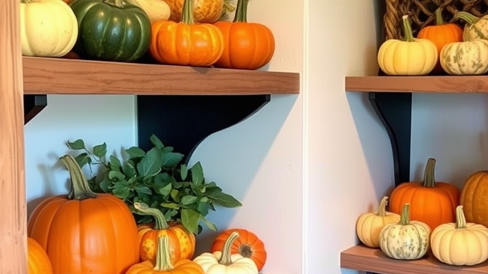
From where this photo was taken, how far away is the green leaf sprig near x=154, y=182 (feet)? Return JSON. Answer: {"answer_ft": 6.6}
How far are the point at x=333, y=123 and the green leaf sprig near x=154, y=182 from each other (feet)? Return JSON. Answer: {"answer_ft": 1.2}
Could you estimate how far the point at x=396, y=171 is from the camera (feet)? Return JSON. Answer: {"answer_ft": 7.8}
